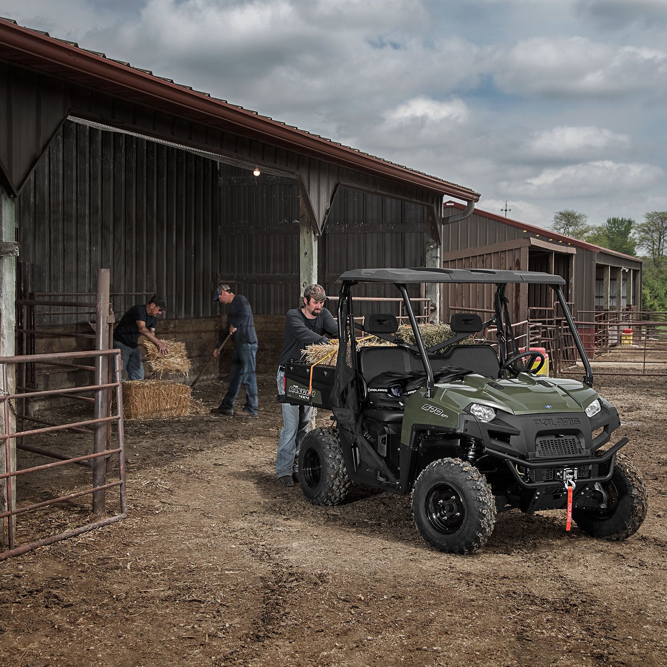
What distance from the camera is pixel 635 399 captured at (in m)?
13.5

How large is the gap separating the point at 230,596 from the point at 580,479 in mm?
2405

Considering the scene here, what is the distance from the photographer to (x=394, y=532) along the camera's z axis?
18.9ft

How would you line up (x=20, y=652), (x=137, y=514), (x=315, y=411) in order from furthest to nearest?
(x=315, y=411)
(x=137, y=514)
(x=20, y=652)

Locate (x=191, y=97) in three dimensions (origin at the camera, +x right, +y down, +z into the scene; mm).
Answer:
(-1410, -2341, 7742)

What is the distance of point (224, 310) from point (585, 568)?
1277 cm

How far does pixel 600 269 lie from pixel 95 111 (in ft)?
82.4

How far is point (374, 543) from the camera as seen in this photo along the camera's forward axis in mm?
5473

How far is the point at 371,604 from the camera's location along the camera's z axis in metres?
4.34

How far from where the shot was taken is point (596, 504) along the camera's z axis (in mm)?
5406

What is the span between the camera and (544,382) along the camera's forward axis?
567 centimetres

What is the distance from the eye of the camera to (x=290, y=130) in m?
9.56

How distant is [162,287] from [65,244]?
2782 mm

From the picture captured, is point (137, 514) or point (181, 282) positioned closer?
point (137, 514)

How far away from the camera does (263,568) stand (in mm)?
4949

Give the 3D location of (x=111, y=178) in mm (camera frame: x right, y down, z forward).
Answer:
(-3826, -2661, 13438)

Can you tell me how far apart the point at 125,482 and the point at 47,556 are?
1.08m

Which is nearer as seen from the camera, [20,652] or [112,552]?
[20,652]

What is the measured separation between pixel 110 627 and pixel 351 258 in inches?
514

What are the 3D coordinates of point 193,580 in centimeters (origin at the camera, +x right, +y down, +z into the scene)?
(-85, 150, 473)

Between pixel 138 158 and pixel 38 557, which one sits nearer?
pixel 38 557

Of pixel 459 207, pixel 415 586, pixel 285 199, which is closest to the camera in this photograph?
pixel 415 586

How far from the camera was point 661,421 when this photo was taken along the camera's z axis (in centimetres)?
1118
